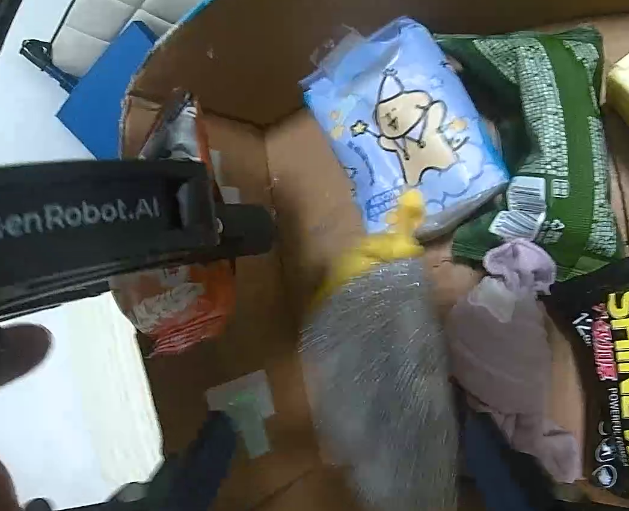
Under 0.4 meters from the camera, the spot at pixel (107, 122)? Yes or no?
No
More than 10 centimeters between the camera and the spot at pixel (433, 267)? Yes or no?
Yes
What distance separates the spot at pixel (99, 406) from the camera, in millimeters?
Estimated at 463 millimeters.
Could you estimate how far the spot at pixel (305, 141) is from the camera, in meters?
About 0.197 meters.
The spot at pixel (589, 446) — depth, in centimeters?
Looks like 10.7 centimeters.
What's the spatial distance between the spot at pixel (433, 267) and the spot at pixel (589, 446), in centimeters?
They're about 10.7 centimeters apart.
